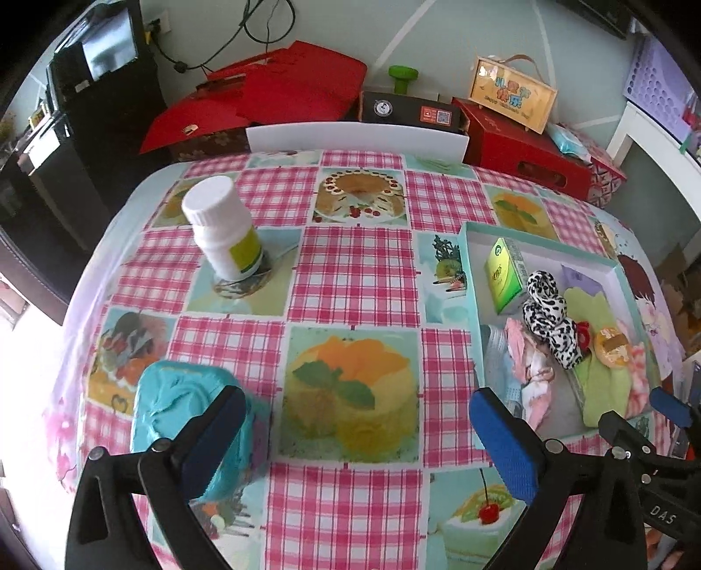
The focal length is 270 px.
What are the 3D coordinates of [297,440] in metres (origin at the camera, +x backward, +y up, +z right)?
(-0.190, -0.103, -0.045)

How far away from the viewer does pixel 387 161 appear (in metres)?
0.355

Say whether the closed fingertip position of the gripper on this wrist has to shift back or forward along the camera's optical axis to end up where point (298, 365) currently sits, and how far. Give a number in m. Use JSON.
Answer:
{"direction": "forward", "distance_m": 0.087}

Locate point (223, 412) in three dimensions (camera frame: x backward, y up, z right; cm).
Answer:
(-8.4, -3.8, -4.8)

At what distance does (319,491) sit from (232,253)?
0.692 ft

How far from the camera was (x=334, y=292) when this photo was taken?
0.252m

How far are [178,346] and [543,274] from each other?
334 millimetres

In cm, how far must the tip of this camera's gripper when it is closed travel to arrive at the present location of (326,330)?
10.6

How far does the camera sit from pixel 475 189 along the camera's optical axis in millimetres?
337

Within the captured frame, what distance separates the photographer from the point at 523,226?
308 mm

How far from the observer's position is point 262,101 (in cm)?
34.2

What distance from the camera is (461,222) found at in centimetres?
30.3

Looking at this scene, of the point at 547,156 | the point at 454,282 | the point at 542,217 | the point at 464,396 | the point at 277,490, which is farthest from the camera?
the point at 547,156

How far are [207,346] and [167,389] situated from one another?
0.343ft

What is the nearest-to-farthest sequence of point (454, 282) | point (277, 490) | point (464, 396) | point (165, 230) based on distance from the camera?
point (277, 490)
point (464, 396)
point (454, 282)
point (165, 230)

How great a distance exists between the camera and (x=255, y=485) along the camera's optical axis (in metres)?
0.169

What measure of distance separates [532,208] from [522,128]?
303 mm

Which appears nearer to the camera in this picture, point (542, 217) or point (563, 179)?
point (542, 217)

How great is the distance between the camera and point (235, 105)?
1.251 ft

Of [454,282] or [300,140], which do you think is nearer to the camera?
[454,282]

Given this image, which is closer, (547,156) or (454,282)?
(454,282)

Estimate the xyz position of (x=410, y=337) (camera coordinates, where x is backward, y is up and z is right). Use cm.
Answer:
(-23.0, -2.5, 4.8)

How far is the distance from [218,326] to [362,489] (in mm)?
191

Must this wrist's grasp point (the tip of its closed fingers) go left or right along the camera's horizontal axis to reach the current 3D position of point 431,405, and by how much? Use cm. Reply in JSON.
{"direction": "right", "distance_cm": 6.2}

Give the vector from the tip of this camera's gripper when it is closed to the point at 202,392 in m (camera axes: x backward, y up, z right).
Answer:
(0.007, -0.010, -0.082)

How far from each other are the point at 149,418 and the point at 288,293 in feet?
0.552

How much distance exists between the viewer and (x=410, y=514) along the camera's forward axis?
0.524 feet
